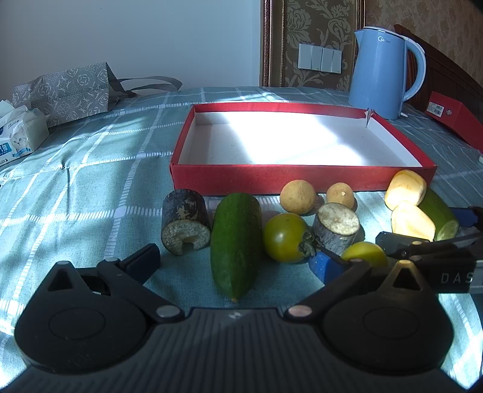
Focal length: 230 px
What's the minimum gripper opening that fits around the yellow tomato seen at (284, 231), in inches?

About 1.0 in.

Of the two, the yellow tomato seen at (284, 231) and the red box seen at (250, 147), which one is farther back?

I think the red box.

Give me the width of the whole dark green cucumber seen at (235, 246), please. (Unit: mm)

Just about 31 mm.

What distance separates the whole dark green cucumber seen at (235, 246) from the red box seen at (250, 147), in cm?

It comes to 17.1 cm.

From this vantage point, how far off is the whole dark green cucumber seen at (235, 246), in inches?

Estimated at 5.0 in.

